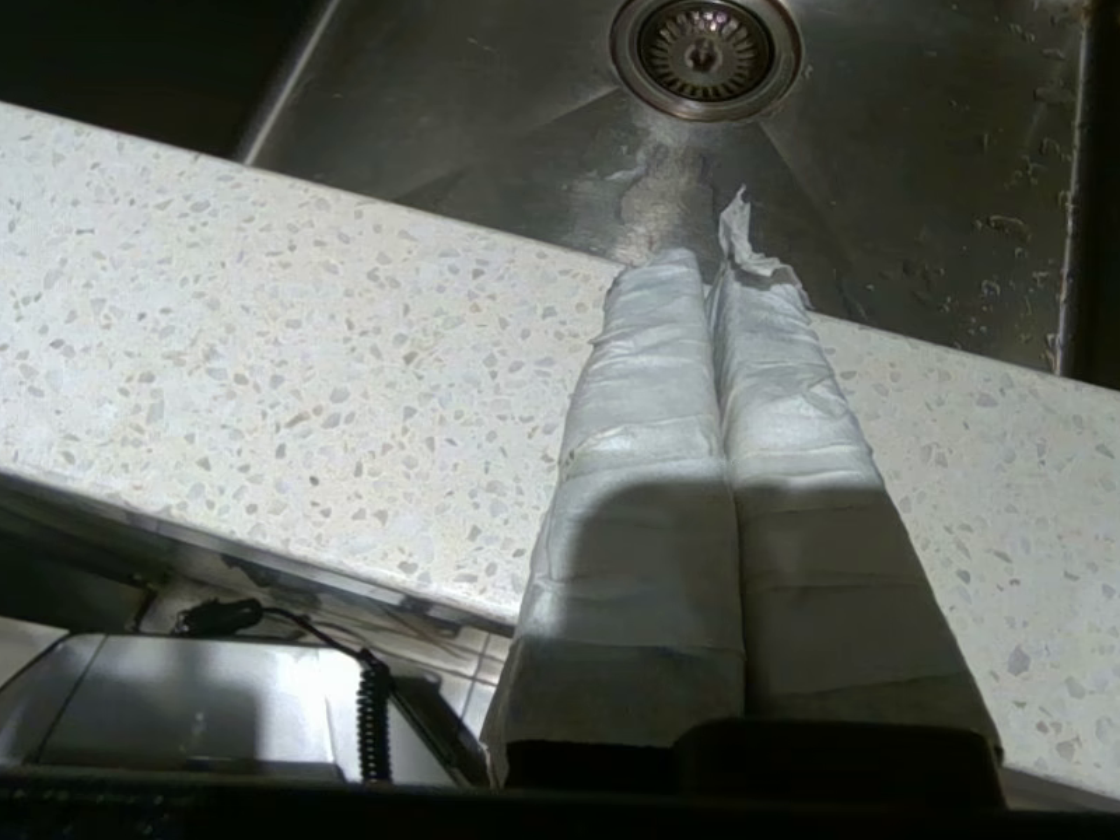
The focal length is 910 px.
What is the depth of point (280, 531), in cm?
20.5
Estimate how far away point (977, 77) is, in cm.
56.9
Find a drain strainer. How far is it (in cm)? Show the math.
Pixel: (702, 30)
Endpoints: (612, 48), (797, 48)
Span in pixels = 797 - 612 = 185 px
Physical span ≈ 11.8 cm
Distance from the camera = focal length × physical span / span in pixels = 910 × 11.8 / 185 = 58.0 cm
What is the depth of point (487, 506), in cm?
20.8
